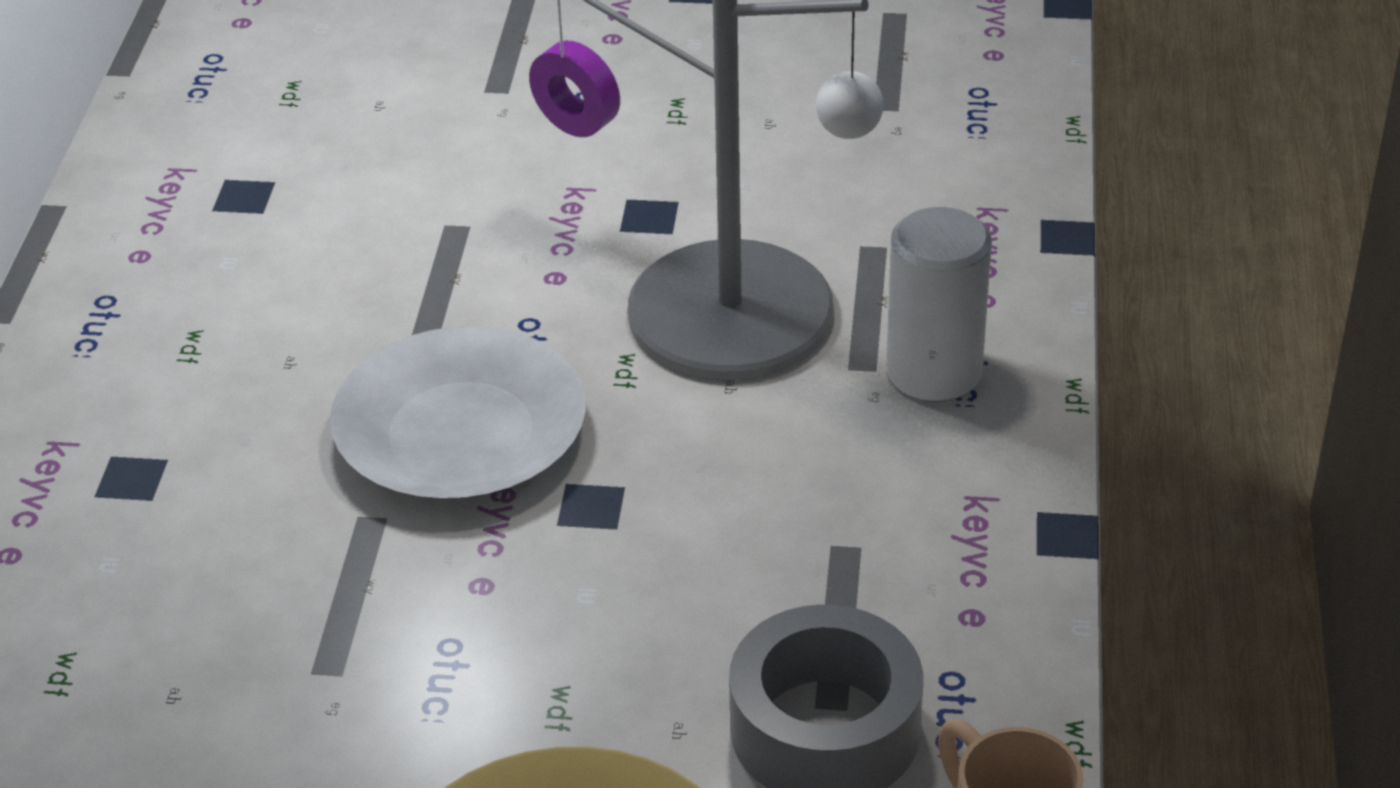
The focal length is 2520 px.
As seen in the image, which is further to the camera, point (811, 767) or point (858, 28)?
point (858, 28)

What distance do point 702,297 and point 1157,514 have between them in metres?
1.28

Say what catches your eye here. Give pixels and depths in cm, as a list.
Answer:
- ball (849, 105): 157.3 cm

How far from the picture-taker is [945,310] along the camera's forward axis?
1.65 m

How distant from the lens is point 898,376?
1.71 m

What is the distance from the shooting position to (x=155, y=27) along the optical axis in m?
2.07

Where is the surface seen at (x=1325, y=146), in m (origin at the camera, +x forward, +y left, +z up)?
(3.453, -0.859, 0.340)

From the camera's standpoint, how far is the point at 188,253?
1.85 meters

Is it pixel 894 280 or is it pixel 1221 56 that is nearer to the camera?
pixel 894 280

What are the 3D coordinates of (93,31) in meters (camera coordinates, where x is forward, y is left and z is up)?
(1.991, 0.480, 0.287)

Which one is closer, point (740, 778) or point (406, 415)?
point (740, 778)

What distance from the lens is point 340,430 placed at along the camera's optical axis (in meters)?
1.67

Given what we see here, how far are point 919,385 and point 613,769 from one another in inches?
15.18

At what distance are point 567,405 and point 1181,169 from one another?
1911 mm

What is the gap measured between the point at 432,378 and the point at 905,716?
461 mm

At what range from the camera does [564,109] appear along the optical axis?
5.794 feet

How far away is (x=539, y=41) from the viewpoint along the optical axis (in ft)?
6.71

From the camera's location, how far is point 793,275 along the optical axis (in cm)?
179.2
